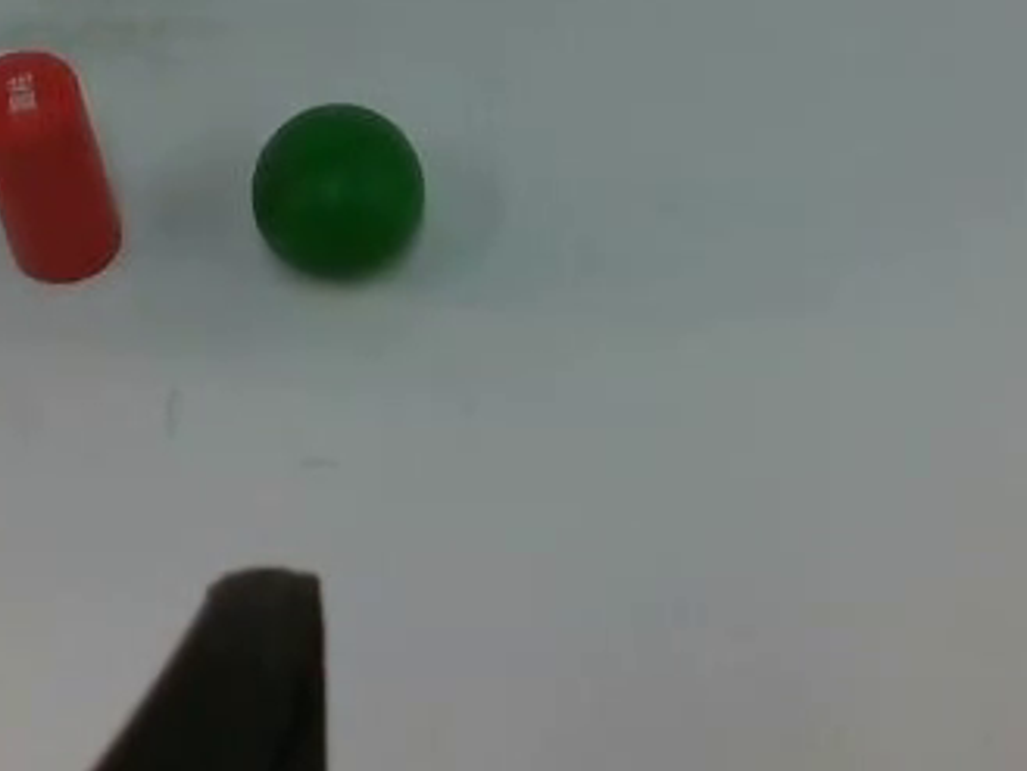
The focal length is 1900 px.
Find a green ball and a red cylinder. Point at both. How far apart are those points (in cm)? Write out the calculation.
Green ball: pixel (338, 188), depth ~ 46.0 cm
Red cylinder: pixel (26, 126), depth ~ 44.6 cm
Difference across the image ~ 7.4 cm
Depth difference = 46.0 - 44.6 = 1.4 cm
Distance = sqrt(difference across the image**2 + depth difference**2) = sqrt(7.4**2 + 1.4**2) = 7.5 cm
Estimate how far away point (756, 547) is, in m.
0.43
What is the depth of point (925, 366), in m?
0.46
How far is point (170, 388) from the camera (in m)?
0.46
